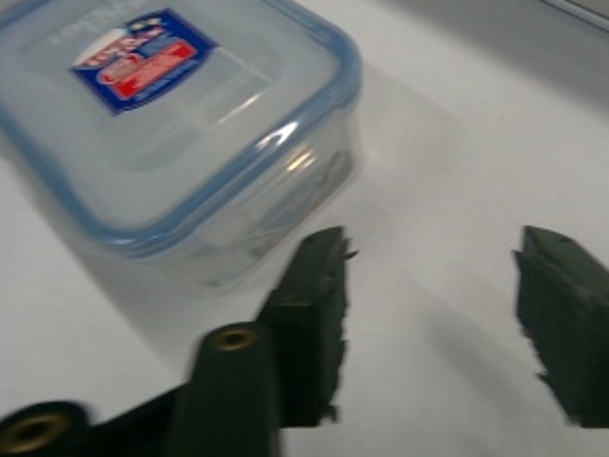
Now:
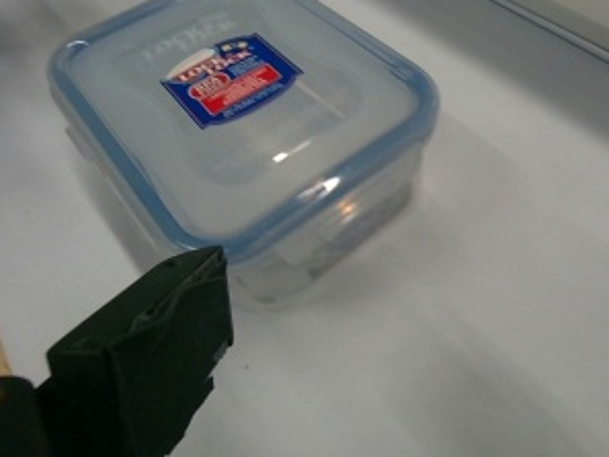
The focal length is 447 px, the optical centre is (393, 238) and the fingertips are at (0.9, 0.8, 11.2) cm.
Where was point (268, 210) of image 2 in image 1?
[188, 194]
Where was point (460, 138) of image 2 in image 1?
[402, 99]
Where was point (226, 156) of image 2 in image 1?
[143, 142]
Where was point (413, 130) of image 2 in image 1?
[334, 96]
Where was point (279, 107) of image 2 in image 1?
[195, 85]
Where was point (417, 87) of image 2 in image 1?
[337, 49]
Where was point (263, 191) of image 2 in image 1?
[183, 174]
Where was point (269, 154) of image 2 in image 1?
[186, 136]
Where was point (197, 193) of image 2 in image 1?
[114, 183]
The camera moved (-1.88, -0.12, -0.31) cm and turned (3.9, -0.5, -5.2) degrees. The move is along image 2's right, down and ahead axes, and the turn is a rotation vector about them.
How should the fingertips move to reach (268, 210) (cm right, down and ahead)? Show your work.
Match in image 1: (188, 194)
Lens distortion: small
With the camera's turn undone = (188, 194) rotated by (-3.9, 0.5, 5.2) degrees = (197, 207)
Disparity in x = 197 - 268 = -71 px
Pixels from centre = 197 - 393 = -196 px
Depth = (focal length * move right - pixels from centre * move ahead) / disparity = (447 * (-1.88) - (-196) * (-0.31)) / (-71) = (-840.36 - 60.76) / (-71) = -901.12 / (-71) = 12.7 cm
Right of the camera = (x - centre x) * depth / focal length = (268 - 393) * 12.7 / 447 = -3.6 cm
Down from the camera = (y - centre y) * depth / focal length = (210 - 238) * 12.7 / 447 = -0.8 cm
From the fingertips = (right, down, depth) - fingertips = (-3.6, -0.8, 12.7) - (0.9, 0.8, 11.2) = (-4.5, -1.6, 1.5) cm
Between the fingers? no
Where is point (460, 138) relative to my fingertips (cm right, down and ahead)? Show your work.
Match in image 1: (402, 99)
Lens distortion: small
With the camera's turn undone = (402, 99) rotated by (-3.9, 0.5, 5.2) degrees = (417, 133)
Disparity in x = 417 - 460 = -43 px
Pixels from centre = 417 - 393 = 24 px
Depth = (focal length * move right - pixels from centre * move ahead) / disparity = (447 * (-1.88) - 24 * (-0.31)) / (-43) = (-840.36 - (-7.44)) / (-43) = -832.92 / (-43) = 19.4 cm
Right of the camera = (x - centre x) * depth / focal length = (460 - 393) * 19.4 / 447 = 2.9 cm
Down from the camera = (y - centre y) * depth / focal length = (138 - 238) * 19.4 / 447 = -4.3 cm
From the fingertips = (right, down, depth) - fingertips = (2.9, -4.3, 19.4) - (0.9, 0.8, 11.2) = (2.0, -5.1, 8.2) cm
Between the fingers? no
